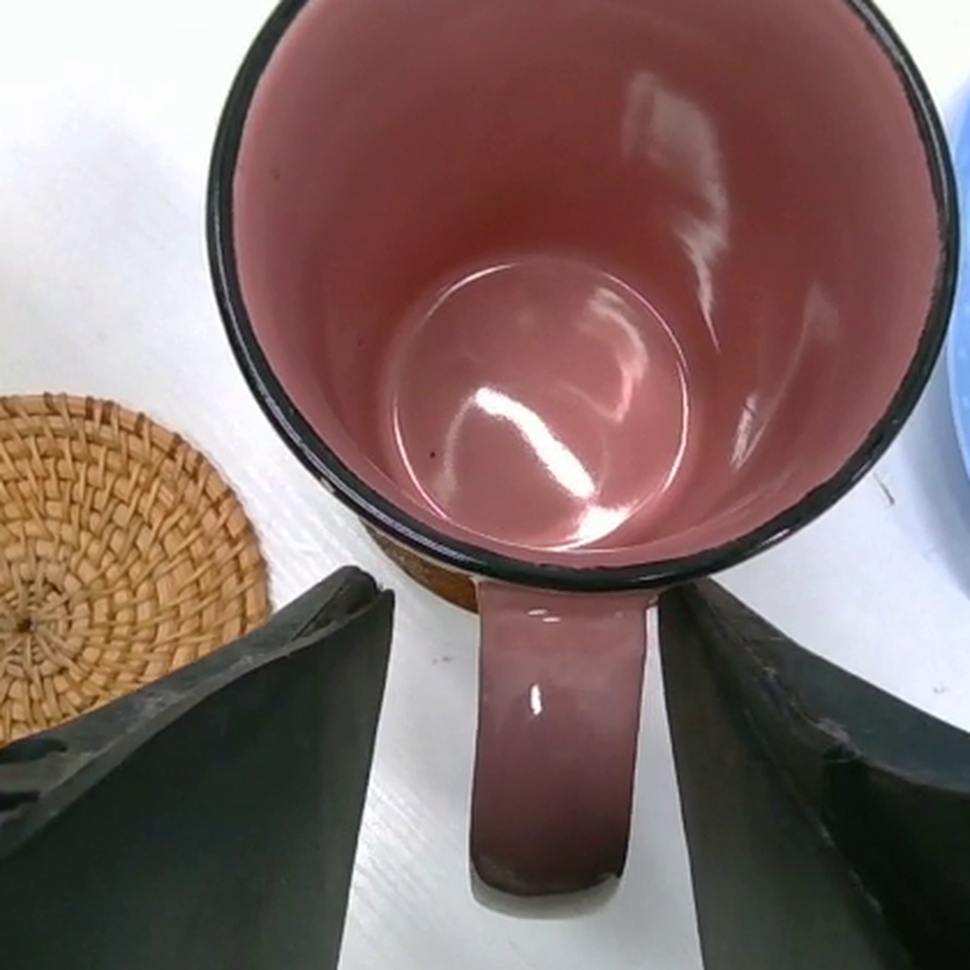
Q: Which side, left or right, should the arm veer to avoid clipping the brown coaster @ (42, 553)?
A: right
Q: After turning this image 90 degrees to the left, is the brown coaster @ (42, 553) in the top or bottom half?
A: bottom
